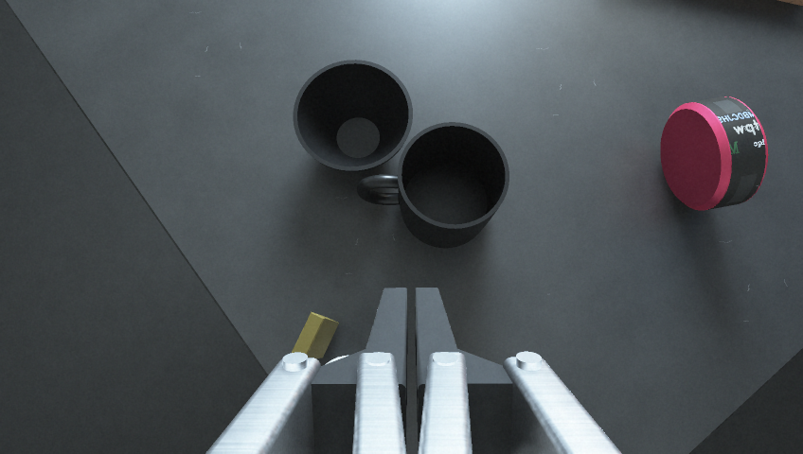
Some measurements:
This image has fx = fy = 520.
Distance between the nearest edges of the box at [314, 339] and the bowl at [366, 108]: 11.0 cm
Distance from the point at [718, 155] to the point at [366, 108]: 27.4 cm
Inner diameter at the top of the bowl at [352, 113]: 8.8 cm
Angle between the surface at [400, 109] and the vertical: 23°
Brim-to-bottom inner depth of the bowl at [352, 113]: 4.8 cm
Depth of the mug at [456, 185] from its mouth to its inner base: 7.4 cm
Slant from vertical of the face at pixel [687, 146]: 0°
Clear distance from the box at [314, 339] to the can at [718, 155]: 29.6 cm
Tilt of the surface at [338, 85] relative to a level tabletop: 64°
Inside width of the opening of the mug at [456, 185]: 7.3 cm
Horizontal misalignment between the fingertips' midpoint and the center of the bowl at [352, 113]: 17.4 cm
